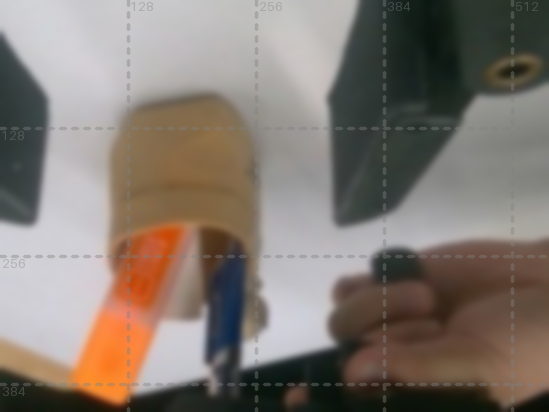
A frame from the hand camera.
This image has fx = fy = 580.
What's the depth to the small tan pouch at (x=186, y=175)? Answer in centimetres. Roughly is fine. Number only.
25

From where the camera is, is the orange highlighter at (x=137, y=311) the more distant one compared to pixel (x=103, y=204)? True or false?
false

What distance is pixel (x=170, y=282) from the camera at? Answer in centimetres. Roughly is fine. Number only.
26

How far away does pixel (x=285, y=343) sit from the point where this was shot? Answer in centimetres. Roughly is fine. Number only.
54

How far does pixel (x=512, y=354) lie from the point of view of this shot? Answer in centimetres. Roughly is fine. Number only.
24

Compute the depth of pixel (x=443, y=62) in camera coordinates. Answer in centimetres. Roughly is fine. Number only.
7

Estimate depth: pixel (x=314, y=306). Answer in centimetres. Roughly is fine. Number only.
48

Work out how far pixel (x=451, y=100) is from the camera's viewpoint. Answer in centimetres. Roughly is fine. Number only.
7

